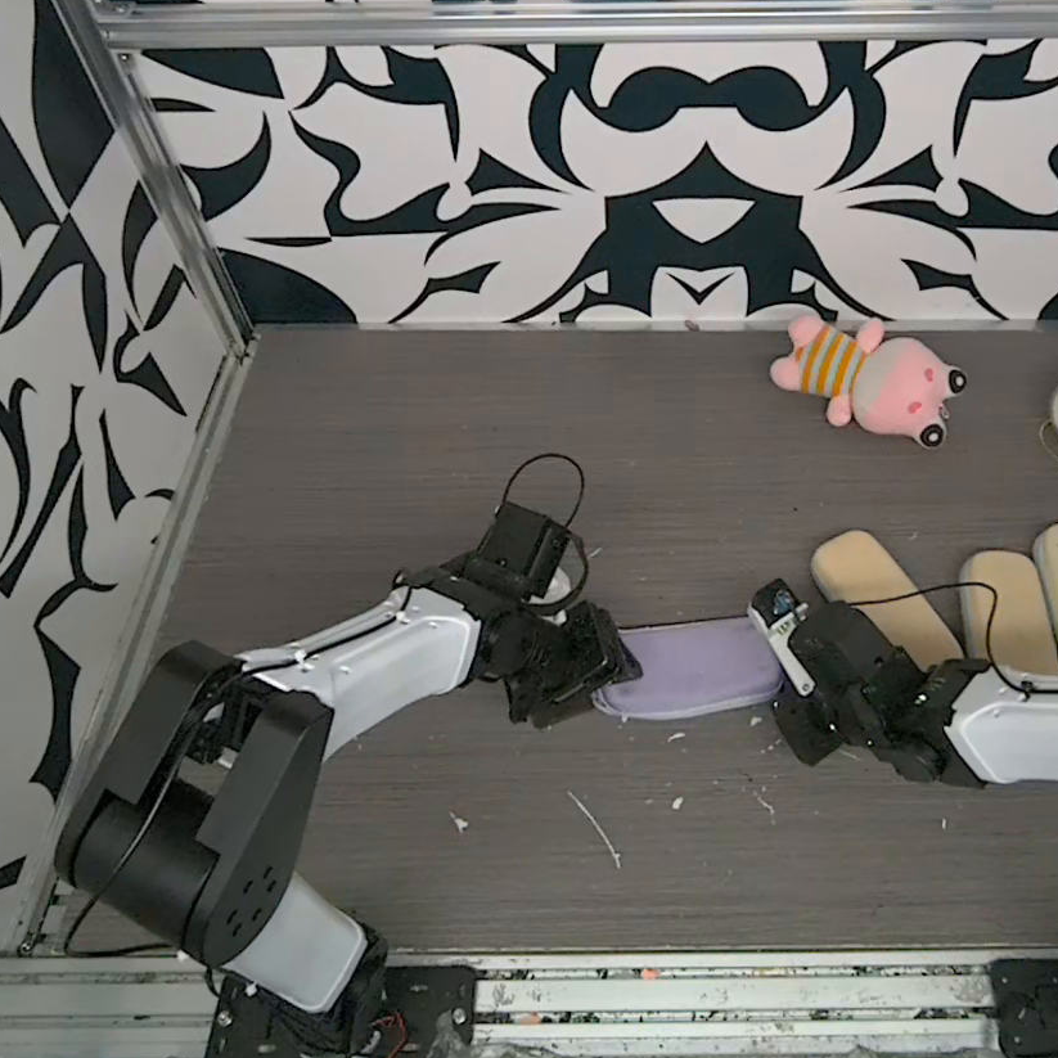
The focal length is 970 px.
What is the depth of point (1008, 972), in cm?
76.6
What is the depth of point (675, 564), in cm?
101.9
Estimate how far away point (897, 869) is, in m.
0.83
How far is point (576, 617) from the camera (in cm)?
83.3
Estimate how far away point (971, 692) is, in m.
0.65
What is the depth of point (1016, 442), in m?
1.11
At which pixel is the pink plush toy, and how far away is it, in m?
(899, 386), 1.091 m
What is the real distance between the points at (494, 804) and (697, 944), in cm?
20.7
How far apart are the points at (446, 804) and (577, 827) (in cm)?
11.6
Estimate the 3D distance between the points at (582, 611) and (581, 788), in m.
0.17
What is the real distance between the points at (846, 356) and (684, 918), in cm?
60.6
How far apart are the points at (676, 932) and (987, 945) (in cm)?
25.4
